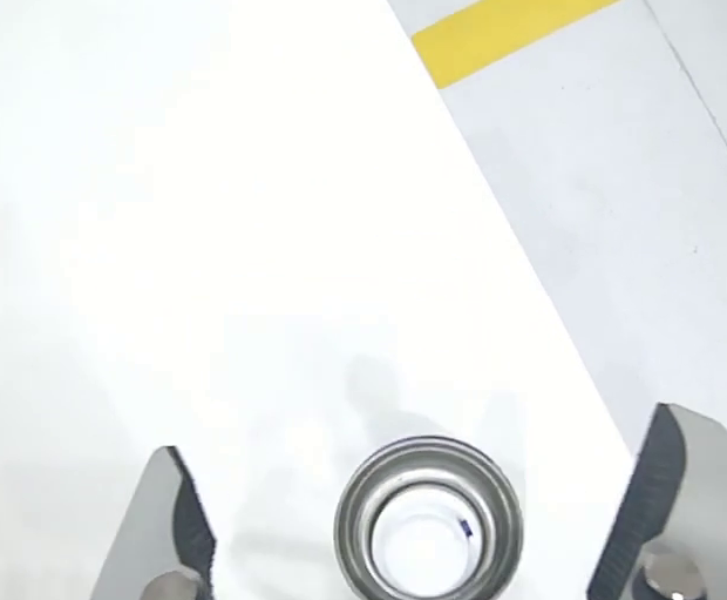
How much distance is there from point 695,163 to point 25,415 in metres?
0.89

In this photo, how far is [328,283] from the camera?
8.91 inches

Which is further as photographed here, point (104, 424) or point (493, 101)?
point (493, 101)

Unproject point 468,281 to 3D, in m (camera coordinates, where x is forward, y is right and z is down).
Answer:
(0.219, 0.040, -0.005)

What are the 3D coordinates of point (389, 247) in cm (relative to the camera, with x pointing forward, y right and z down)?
(22.5, 1.0, -1.8)

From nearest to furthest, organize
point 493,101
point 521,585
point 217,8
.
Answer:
point 521,585, point 217,8, point 493,101

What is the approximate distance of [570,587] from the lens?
0.637 ft

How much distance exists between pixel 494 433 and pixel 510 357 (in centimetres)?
3.0

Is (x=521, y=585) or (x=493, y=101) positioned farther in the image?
(x=493, y=101)

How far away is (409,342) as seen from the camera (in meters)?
0.22

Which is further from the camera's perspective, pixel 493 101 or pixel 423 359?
pixel 493 101

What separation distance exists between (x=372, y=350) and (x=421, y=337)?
0.02 metres

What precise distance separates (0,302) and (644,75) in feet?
2.96

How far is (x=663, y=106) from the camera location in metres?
0.85

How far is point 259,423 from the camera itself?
8.71 inches

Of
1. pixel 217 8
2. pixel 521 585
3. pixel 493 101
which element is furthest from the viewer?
pixel 493 101

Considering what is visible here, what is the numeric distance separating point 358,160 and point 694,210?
0.76 metres

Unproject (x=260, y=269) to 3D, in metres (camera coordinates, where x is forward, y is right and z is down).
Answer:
(0.231, -0.039, -0.009)

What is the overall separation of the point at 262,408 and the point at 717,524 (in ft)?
0.58

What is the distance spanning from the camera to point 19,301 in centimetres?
24.4

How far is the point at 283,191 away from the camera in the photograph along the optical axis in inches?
9.25

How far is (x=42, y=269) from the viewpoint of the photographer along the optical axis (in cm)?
24.4

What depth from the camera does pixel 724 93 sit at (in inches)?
32.91
